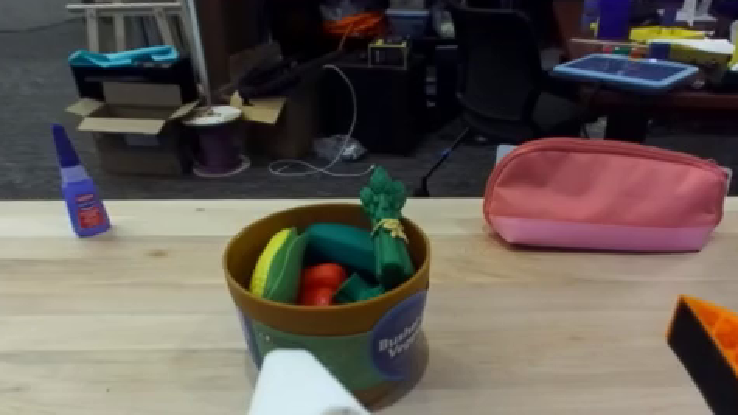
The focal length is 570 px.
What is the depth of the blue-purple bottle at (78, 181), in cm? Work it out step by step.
Real span: about 10.9 cm
Opposite edges: (63, 128), (94, 234)
Span in pixels = sqrt((94 - 63)^2 + (234 - 128)^2) = 110 px
Depth = focal length * real span / span in pixels = 570 * 10.9 / 110 = 56.5 cm
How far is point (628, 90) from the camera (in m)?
1.402
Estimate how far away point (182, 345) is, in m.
0.447
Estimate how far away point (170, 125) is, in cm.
288.8
